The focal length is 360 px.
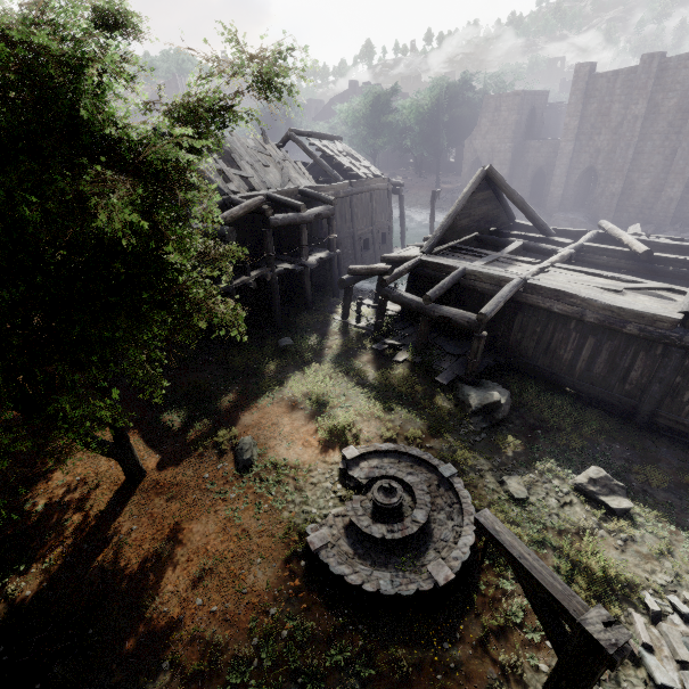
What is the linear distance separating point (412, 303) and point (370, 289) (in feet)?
38.4

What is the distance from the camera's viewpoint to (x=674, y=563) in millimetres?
8132

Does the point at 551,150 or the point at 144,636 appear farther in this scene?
the point at 551,150

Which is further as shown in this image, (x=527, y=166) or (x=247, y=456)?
(x=527, y=166)

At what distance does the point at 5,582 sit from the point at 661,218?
149 ft

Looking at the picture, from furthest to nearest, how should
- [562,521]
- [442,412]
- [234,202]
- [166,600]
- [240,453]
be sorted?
[234,202], [442,412], [240,453], [562,521], [166,600]

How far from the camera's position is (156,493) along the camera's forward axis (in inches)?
389

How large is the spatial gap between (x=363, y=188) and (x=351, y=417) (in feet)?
58.2

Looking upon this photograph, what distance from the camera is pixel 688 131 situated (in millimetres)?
29017

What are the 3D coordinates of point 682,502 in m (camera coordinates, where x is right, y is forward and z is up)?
(8.74, 9.51, -4.10)

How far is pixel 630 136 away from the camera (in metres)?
31.7

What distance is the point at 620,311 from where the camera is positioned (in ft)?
37.4

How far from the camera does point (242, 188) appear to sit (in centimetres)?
1826

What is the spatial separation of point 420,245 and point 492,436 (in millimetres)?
10664

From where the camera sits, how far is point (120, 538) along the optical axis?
8.78 metres

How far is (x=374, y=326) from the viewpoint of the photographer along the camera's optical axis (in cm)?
1629

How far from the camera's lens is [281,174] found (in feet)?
68.6

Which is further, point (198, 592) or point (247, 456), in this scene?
point (247, 456)

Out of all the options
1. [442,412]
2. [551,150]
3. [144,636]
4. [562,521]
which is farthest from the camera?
[551,150]

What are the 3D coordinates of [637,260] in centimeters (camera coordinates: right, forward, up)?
(1254, 1591, 360)

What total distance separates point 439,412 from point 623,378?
19.4ft

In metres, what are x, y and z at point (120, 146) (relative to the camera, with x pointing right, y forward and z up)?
(-2.75, 4.46, 2.43)

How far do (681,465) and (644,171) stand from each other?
32.7 meters
